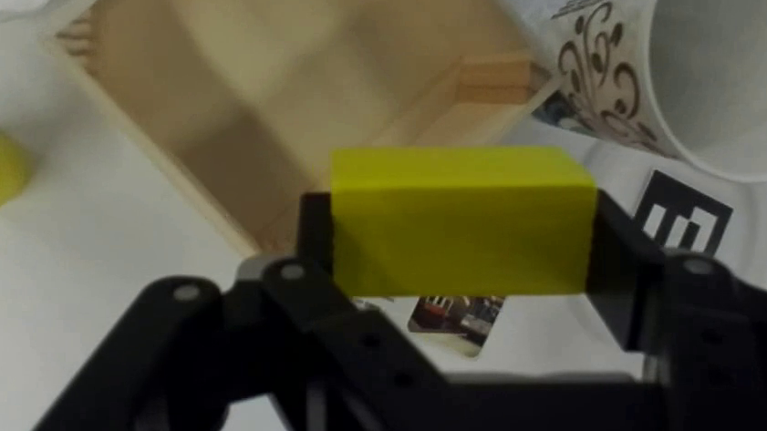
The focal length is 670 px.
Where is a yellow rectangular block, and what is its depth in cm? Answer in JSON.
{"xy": [463, 220], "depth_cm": 14.7}
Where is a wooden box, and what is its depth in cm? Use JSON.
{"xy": [310, 34], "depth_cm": 28.2}
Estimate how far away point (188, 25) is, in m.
0.269
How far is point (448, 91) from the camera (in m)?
0.300
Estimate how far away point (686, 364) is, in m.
0.090
